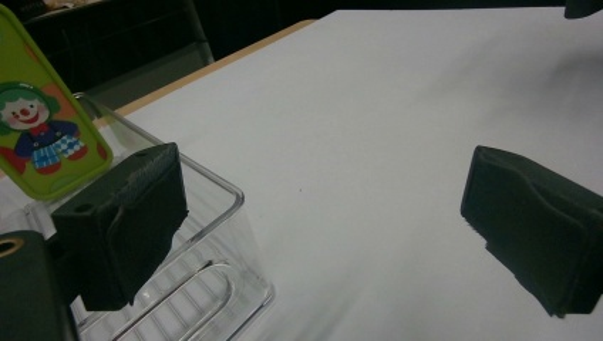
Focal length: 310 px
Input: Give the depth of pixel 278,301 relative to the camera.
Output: 16.9 cm
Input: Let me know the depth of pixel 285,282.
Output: 17.8 cm
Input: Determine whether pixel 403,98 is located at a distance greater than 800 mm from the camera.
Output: no
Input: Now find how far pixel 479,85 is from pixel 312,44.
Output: 28.7 cm
